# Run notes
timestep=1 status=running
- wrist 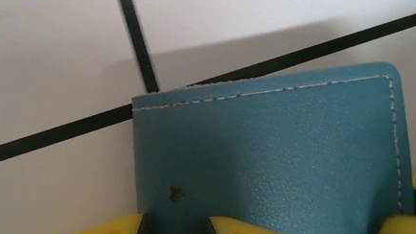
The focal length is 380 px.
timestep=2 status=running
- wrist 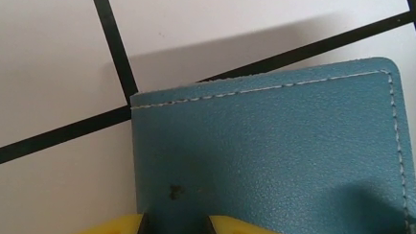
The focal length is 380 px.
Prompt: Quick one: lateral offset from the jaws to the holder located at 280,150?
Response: Right 2.5 centimetres

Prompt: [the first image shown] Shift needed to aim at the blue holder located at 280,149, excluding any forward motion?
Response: Right 2.5 centimetres, up 1.9 centimetres

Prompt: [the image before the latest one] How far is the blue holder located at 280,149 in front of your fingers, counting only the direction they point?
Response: 0.8 centimetres

